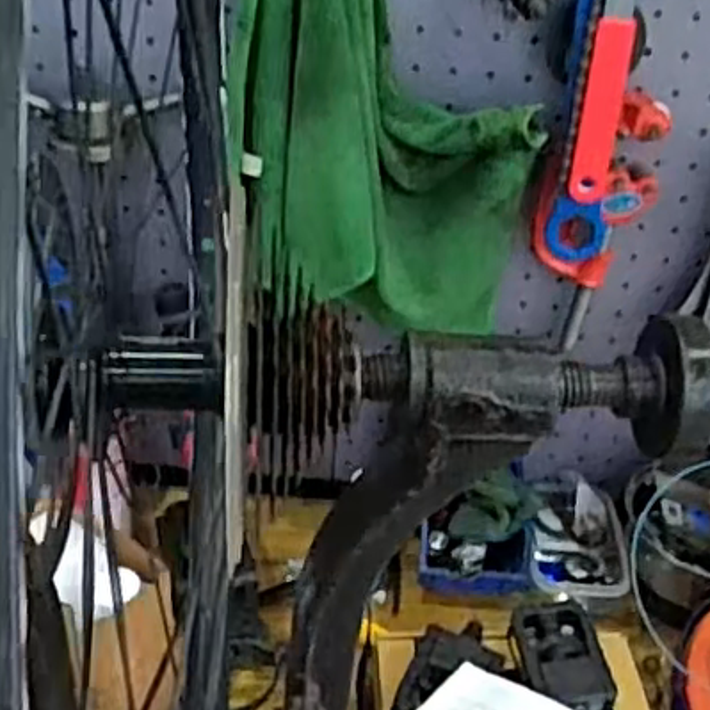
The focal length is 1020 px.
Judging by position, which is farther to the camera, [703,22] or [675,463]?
[675,463]

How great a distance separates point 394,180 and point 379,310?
0.352ft

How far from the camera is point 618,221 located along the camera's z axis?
2.799 feet

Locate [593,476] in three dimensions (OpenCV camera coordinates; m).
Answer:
(0.244, 0.124, 1.027)

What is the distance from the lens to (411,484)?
1.366 feet

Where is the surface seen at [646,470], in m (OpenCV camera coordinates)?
(0.289, 0.114, 0.992)

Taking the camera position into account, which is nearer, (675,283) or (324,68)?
(324,68)

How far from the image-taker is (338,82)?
2.464 feet

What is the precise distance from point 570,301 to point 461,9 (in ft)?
0.915

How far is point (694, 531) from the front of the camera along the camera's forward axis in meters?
0.939

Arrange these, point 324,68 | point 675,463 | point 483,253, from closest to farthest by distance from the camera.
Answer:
point 324,68 → point 483,253 → point 675,463

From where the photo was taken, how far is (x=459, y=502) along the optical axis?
3.225ft

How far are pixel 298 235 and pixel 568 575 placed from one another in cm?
45.0

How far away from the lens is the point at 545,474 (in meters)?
1.028

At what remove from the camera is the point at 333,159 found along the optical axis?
773 millimetres

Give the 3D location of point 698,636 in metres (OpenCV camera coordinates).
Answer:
(0.295, 0.241, 0.851)

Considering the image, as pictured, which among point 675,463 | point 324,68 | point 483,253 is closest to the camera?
point 324,68

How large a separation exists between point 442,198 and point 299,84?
146 millimetres

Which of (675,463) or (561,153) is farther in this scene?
(675,463)

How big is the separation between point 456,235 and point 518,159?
0.265 ft

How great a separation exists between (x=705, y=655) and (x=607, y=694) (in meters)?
0.095

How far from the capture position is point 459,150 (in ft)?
2.598

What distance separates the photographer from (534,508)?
98.1 centimetres
